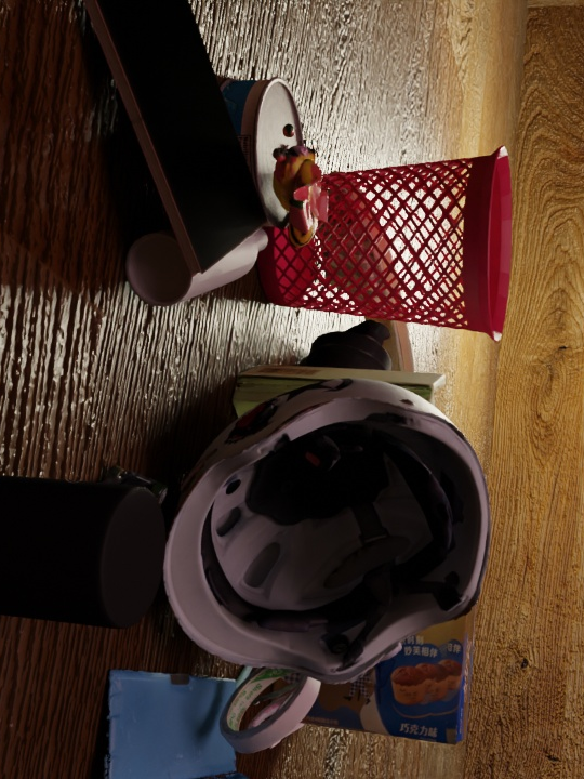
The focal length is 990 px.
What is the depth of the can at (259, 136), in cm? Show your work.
Opposite edges: (233, 79), (282, 225)
Actual size ≈ 13.7 cm
Apparent size = √((282 − 233)² + (225 − 79)²) = 154 px
Depth = focal length × actual size / apparent size = 990 × 13.7 / 154 = 88.1 cm
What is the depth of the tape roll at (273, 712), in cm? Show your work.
Opposite edges: (224, 706), (312, 706)
Actual size ≈ 7.3 cm
Apparent size = 312 − 224 = 88 px
Depth = focal length × actual size / apparent size = 990 × 7.3 / 88 = 82.1 cm
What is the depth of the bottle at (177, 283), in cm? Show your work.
Opposite edges: (125, 263), (257, 259)
Actual size ≈ 10.4 cm
Apparent size = √((257 − 125)² + (263 − 259)²) = 132 px
Depth = focal length × actual size / apparent size = 990 × 10.4 / 132 = 78.0 cm
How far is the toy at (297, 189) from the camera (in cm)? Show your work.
Opposite edges: (283, 145), (310, 241)
Actual size ≈ 8.7 cm
Apparent size = √((310 − 283)² + (241 − 145)²) = 100 px
Depth = focal length × actual size / apparent size = 990 × 8.7 / 100 = 86.1 cm
